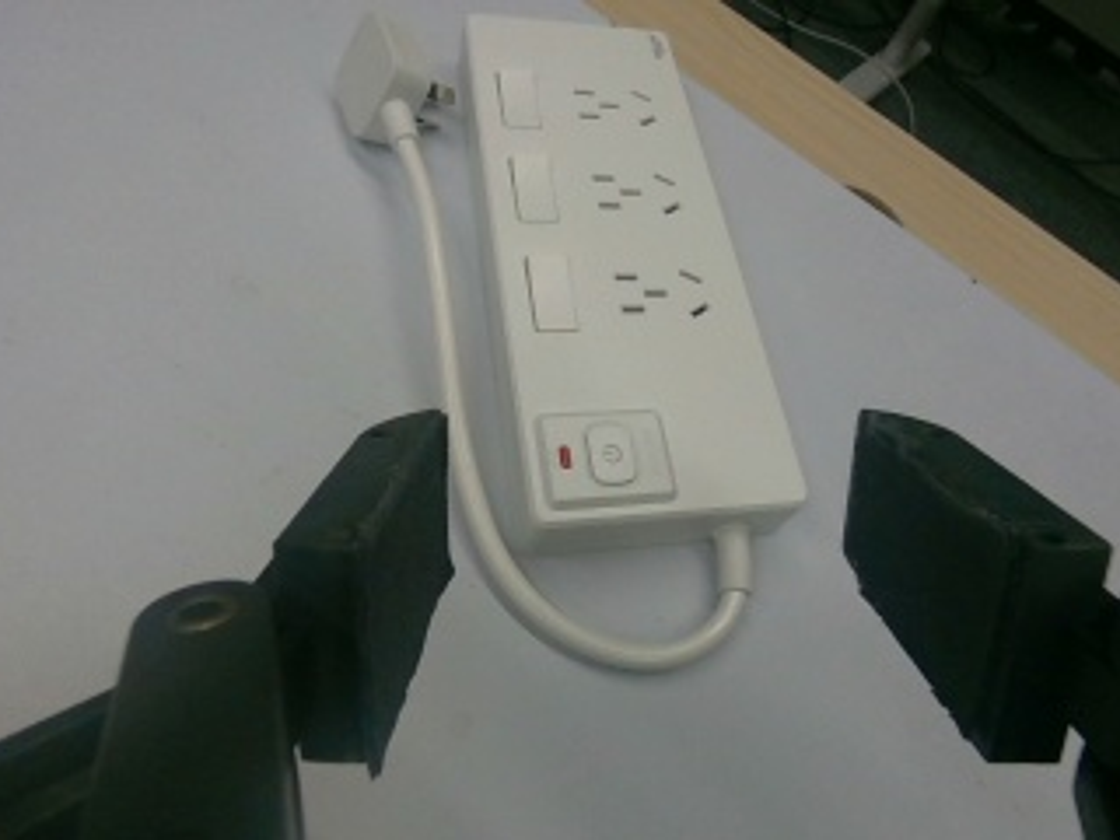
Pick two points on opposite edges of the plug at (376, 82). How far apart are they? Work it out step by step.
Real size ≈ 3.9 cm
Edge pixels: (339, 109), (422, 50)
Size in the image = √((422 - 339)² + (109 - 50)²) = 102 px
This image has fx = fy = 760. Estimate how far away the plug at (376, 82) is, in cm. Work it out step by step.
Distance from the camera = focal length · real size / size in the image = 760 · 3.9 / 102 = 29.1 cm
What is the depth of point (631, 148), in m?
0.281
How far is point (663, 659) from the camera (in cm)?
21.4
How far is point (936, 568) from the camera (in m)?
0.083
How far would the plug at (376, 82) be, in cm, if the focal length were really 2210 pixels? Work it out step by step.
Distance from the camera = focal length · real size / size in the image = 2210 · 3.9 / 102 = 84.5 cm
